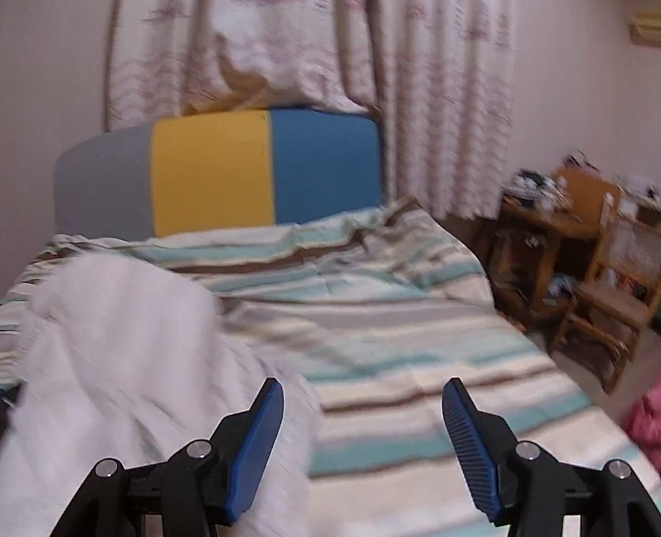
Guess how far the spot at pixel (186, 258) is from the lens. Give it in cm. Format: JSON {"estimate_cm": 89.2}
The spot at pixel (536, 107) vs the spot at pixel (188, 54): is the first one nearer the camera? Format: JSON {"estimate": false}
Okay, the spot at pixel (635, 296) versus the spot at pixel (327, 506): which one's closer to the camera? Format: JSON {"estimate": "spot at pixel (327, 506)"}
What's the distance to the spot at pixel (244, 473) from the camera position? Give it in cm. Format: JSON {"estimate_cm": 7.2}
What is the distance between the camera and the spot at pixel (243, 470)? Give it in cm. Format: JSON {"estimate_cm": 7.2}
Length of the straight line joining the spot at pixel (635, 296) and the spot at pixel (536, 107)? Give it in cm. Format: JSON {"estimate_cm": 114.7}
